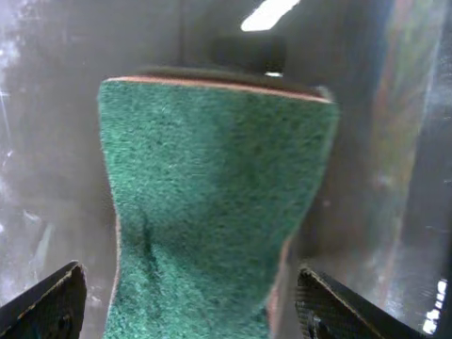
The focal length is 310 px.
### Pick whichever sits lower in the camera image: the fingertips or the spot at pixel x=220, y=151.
the fingertips

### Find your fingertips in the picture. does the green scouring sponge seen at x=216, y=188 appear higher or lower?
higher

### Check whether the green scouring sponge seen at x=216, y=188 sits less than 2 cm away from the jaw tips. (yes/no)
no

